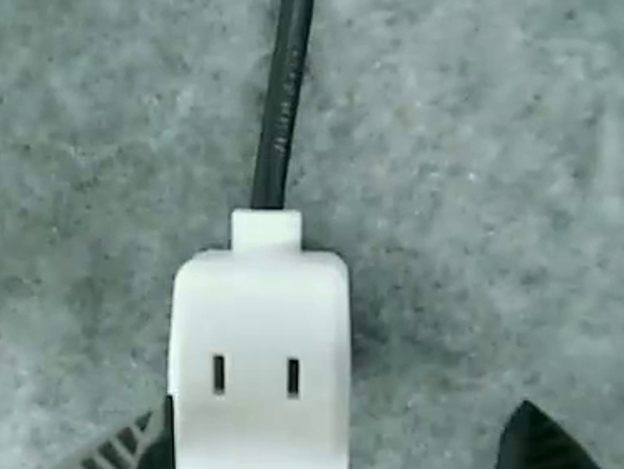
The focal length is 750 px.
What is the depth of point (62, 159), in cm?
13.7
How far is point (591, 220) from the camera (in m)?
0.127
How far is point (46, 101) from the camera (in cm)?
13.4
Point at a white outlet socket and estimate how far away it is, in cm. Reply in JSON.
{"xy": [260, 402], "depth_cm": 12.4}
